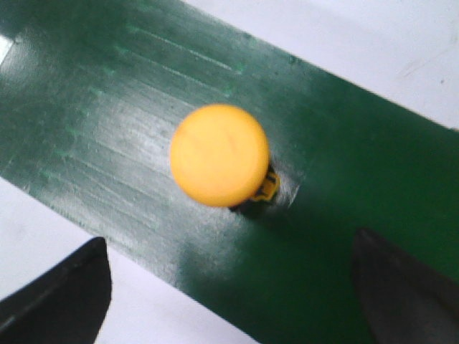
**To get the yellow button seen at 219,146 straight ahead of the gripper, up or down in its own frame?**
up

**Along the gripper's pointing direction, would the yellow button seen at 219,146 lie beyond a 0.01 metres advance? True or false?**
true

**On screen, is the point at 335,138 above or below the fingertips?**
above

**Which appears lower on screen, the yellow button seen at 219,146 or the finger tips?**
the finger tips

